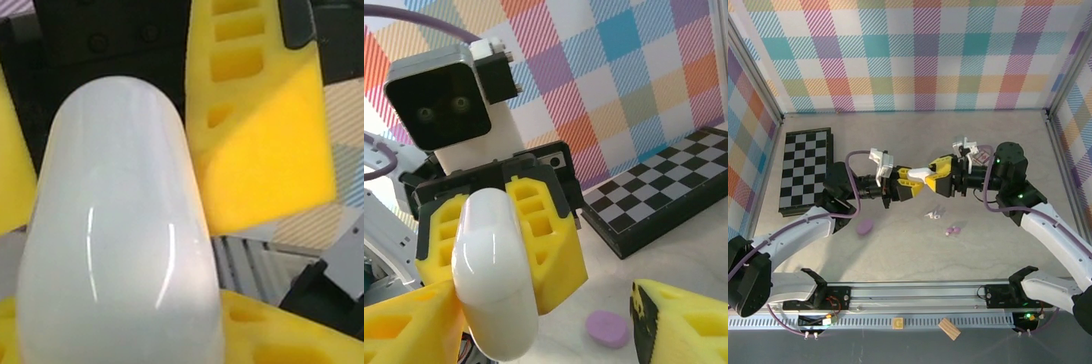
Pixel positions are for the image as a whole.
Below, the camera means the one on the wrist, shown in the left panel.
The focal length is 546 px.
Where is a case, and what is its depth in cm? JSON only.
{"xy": [115, 252], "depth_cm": 5.5}
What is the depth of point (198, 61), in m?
0.109
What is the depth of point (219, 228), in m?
0.092
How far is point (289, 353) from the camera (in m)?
0.067
